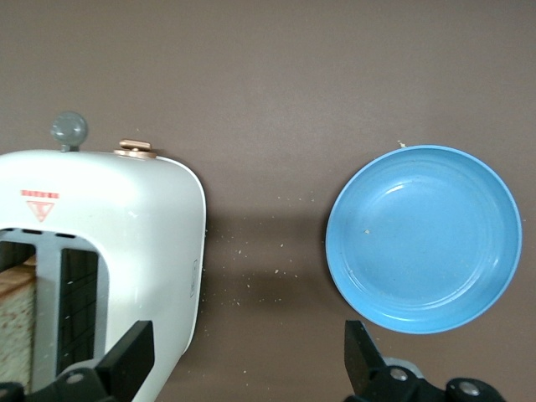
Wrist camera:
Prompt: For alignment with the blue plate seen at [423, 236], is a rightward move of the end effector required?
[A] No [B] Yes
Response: [B]

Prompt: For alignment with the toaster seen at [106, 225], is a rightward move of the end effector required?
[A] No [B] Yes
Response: [A]

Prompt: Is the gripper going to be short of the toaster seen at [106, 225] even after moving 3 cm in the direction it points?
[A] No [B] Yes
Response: [B]

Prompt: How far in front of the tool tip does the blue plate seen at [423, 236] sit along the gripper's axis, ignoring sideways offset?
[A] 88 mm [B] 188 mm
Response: [B]

